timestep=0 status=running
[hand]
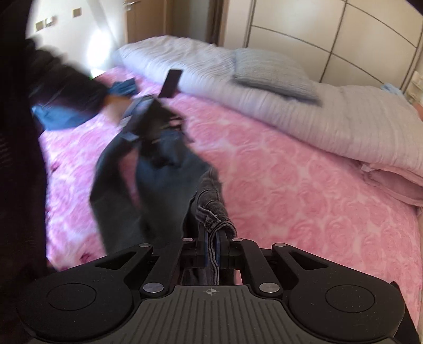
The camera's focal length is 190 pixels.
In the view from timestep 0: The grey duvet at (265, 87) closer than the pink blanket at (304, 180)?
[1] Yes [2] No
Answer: 2
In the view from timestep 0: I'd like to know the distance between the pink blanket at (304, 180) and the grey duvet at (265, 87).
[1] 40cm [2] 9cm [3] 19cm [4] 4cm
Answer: 1
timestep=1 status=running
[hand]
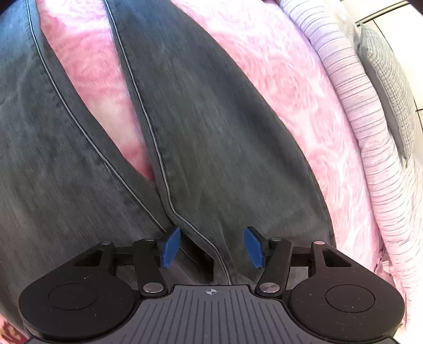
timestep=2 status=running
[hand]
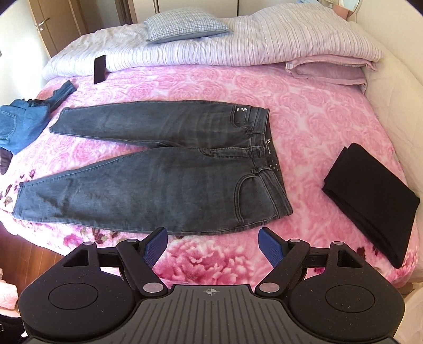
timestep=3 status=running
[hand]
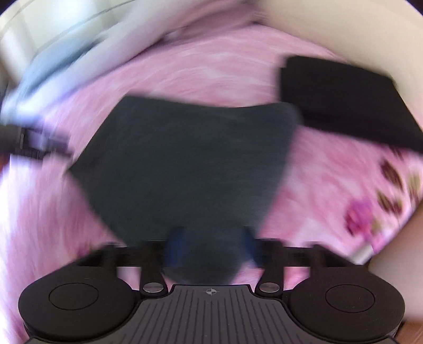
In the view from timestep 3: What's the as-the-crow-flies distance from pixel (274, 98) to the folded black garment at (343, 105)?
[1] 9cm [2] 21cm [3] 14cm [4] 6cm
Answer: 3
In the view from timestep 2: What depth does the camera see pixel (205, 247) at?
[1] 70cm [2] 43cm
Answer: 2
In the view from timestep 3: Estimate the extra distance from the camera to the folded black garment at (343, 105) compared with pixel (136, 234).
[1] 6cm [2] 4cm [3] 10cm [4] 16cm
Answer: 1
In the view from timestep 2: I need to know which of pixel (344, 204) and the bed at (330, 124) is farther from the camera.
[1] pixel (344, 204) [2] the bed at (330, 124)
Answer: 2
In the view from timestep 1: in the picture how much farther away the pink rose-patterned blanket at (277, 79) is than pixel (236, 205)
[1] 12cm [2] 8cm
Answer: 1
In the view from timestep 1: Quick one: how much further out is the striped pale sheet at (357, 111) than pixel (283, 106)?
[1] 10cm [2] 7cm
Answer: 2
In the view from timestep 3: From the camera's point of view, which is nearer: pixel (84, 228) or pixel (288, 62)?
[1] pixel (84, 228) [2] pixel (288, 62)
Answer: 1
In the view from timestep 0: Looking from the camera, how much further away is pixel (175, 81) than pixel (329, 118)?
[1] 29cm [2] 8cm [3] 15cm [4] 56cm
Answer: 3
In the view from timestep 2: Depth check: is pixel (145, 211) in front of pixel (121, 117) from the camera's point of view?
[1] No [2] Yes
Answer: 2
